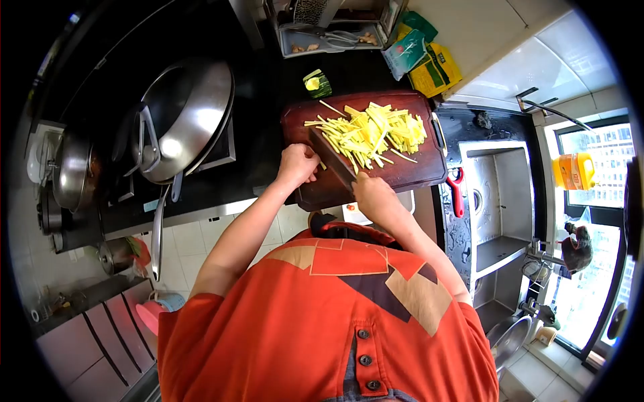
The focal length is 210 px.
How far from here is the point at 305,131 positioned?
45.8 centimetres

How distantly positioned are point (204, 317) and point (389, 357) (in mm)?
205

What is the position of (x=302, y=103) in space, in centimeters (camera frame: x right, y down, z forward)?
(-5.6, -26.1, 46.1)

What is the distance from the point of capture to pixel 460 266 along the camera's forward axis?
0.508 meters

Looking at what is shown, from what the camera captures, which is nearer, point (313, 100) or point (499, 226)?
point (313, 100)

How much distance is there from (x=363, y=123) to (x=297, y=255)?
336 mm

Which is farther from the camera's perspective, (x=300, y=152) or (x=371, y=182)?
(x=300, y=152)

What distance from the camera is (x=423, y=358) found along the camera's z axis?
0.154 metres

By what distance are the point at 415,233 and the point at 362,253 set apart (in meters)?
0.116

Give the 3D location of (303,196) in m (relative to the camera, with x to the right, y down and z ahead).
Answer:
(-0.049, -0.029, 0.468)

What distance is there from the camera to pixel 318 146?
46.3 centimetres

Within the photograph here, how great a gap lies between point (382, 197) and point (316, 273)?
0.174 meters

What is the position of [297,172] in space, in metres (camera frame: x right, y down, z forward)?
(-0.052, -0.069, 0.386)

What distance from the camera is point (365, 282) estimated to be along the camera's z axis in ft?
0.774

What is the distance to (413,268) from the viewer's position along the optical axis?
9.90 inches

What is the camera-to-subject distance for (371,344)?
17.5cm

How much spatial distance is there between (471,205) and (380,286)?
2.448 feet

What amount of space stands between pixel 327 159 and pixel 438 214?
34.1 cm

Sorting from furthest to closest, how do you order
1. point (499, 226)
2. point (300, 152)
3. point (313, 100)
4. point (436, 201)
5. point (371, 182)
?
point (499, 226), point (436, 201), point (313, 100), point (300, 152), point (371, 182)

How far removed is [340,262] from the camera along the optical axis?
250 mm

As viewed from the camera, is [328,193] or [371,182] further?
[328,193]

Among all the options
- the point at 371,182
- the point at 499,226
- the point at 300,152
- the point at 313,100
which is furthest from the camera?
the point at 499,226

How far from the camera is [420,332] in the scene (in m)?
0.181
